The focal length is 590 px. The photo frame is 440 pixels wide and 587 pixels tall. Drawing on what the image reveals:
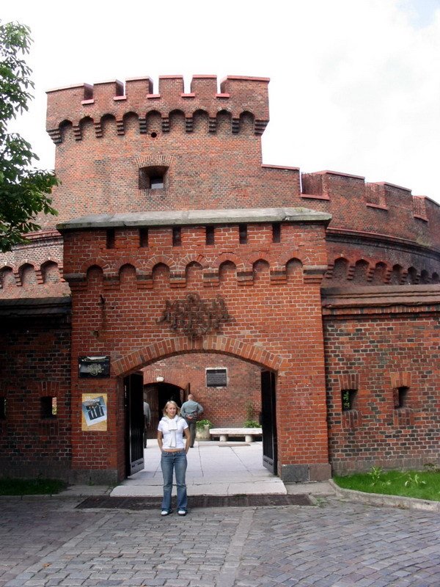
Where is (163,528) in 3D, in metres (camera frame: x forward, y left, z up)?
(7.52, 0.72, -3.00)

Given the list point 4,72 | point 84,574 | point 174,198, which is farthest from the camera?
point 174,198

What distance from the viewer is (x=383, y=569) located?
558 centimetres

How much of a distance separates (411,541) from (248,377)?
13.8 m

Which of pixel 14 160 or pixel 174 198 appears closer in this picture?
pixel 14 160

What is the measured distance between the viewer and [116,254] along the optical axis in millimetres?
11023

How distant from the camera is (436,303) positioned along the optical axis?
35.5 ft

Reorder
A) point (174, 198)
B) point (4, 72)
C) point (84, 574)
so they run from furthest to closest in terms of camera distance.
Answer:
point (174, 198) → point (4, 72) → point (84, 574)

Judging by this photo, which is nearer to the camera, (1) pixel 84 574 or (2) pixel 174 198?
(1) pixel 84 574

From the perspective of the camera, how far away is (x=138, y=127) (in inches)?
794

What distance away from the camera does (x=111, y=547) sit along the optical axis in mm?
6656

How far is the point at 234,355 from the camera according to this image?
35.3 ft

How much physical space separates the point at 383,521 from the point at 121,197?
1470 cm

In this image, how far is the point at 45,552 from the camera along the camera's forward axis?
6.41 m

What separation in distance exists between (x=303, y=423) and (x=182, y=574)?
17.1 feet

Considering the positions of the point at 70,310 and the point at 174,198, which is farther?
the point at 174,198

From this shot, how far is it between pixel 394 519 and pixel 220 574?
3.06 metres

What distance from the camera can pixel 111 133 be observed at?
2027 cm

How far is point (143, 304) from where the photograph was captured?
10.9 metres

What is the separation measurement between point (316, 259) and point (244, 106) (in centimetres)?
1099

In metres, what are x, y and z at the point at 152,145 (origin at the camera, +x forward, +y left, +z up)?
(20.06, 2.31, 5.03)

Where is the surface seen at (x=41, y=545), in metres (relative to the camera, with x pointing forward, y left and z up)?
(6.72, 2.03, -2.87)

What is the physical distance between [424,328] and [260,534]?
18.1 feet
